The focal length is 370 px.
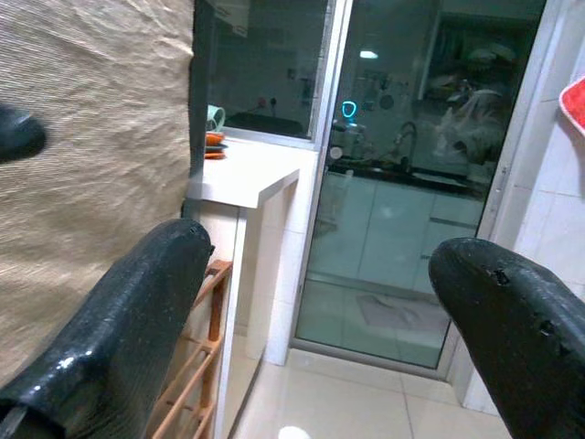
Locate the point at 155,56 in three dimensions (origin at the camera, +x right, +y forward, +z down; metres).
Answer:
(-0.132, 0.371, -0.160)

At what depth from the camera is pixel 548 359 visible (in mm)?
61

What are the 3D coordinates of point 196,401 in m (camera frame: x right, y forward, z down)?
(-0.179, 0.725, 0.366)

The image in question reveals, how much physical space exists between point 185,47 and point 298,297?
0.972 m

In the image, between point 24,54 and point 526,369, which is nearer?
point 526,369

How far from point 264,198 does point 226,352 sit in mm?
345

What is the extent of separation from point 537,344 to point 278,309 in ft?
4.015

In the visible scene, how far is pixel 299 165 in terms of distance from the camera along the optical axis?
117.0 cm

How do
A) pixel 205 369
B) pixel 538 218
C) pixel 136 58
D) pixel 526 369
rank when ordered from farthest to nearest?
pixel 538 218, pixel 205 369, pixel 136 58, pixel 526 369

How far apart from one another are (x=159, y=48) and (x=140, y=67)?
1.58 inches

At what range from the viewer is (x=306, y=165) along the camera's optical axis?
46.07 inches

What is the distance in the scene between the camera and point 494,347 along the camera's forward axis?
7.5cm

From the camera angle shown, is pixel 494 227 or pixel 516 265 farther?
pixel 494 227

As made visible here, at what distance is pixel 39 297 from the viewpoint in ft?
0.927

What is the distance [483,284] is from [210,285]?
636 mm

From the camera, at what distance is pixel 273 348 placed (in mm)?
1283

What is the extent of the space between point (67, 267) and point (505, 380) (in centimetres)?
31.9

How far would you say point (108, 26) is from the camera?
0.299 meters

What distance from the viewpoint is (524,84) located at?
3.563 feet

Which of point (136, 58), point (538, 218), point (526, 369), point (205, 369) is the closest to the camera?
point (526, 369)

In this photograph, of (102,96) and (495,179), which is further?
(495,179)

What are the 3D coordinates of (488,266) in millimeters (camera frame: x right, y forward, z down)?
(42, 76, 11)

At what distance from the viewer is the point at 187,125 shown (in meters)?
0.461
